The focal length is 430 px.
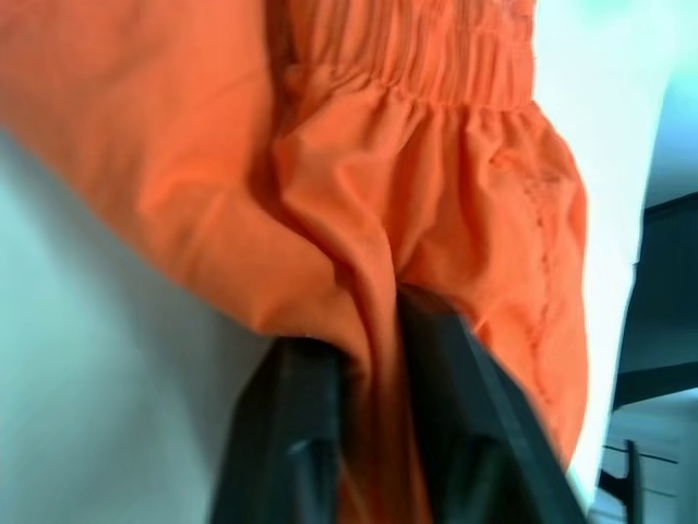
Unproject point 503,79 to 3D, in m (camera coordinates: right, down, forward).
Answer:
(0.044, -0.050, 0.117)

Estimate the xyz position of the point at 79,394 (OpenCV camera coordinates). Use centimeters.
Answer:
(-4.4, 2.2, 7.1)

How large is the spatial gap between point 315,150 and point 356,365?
3.9 centimetres

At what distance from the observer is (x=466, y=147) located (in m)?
0.104

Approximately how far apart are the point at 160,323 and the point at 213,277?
0.021 m

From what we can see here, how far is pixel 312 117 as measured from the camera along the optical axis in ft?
0.270

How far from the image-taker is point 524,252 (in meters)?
0.108

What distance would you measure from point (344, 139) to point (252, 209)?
0.083 feet

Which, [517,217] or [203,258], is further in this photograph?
[517,217]

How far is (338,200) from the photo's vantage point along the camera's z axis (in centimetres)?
7.6

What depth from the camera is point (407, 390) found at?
72mm

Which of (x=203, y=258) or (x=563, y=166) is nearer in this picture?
(x=203, y=258)

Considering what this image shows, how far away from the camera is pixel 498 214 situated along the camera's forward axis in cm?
10.2

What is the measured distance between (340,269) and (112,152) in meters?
0.039

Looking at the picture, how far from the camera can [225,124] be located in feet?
0.249

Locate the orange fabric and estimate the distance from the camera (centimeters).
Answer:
(435, 164), 10.0 centimeters

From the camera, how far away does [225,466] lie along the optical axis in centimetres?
5.8

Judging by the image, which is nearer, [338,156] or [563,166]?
[338,156]
